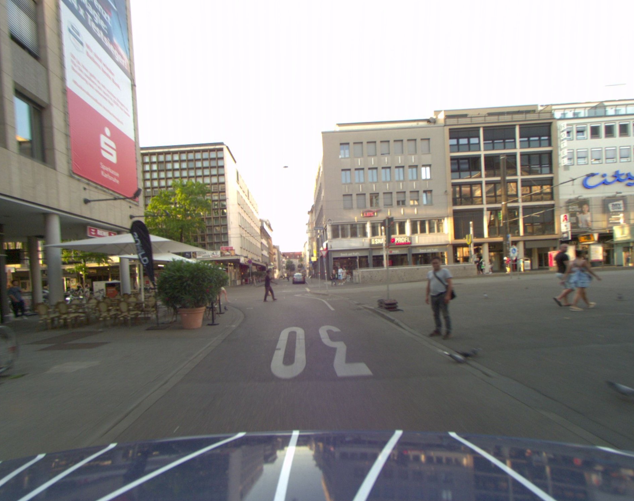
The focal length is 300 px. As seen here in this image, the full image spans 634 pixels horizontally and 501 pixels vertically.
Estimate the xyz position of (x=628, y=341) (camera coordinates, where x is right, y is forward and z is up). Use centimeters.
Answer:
(559, 578, -166)

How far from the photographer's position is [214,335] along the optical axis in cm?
784

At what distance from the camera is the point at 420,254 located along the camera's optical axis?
1871 inches

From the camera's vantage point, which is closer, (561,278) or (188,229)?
(561,278)

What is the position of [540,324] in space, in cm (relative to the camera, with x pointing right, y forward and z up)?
(528, 753, -181)

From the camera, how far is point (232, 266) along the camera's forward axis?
3965 cm

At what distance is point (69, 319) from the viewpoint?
27.7ft

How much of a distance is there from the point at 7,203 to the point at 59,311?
3.33m

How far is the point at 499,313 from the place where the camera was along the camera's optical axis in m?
9.16

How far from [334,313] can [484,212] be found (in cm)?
3564

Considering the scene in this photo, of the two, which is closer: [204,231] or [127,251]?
[127,251]

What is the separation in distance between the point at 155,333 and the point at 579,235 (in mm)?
50068

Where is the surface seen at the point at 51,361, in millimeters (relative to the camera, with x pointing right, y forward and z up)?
(-5299, 5515, -2194)

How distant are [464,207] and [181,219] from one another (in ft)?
110

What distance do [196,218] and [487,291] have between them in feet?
95.2

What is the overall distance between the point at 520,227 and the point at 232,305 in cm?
3867

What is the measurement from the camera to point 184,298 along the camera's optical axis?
770 cm

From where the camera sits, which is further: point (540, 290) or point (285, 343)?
point (540, 290)

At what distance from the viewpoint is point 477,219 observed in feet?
130

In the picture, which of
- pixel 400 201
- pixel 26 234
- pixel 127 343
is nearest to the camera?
pixel 127 343

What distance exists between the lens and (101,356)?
5.83 metres

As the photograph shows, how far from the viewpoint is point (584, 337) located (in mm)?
6078

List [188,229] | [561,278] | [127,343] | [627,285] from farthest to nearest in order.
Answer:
[188,229] > [627,285] > [561,278] > [127,343]
